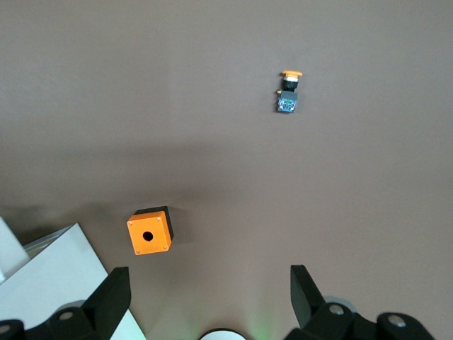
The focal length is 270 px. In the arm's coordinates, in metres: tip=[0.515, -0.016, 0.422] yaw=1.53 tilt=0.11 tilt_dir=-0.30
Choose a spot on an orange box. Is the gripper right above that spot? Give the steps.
Orange box: pixel (149, 231)
Going straight down, the gripper lands at: (226, 153)
Error right in the picture ≈ -0.157 m
Error up in the picture ≈ -0.149 m
Picture right, in the arm's axes = (cos(yaw), sin(yaw)) = (cos(1.53), sin(1.53)) = (0.041, 0.999)
Picture up, in the arm's axes = (-sin(yaw), cos(yaw)) = (-0.999, 0.041)
Move = error right × picture right + error up × picture up = -0.157 × (0.041, 0.999) + (-0.149) × (-0.999, 0.041) = (0.142, -0.163) m
Target = tip + move = (0.515, -0.016) + (0.142, -0.163) = (0.657, -0.179) m
Distance to move = √(0.142² + (-0.163)²) = 0.216 m
Lined up (within 0.02 m)? 0.216 ≥ 0.02, so no
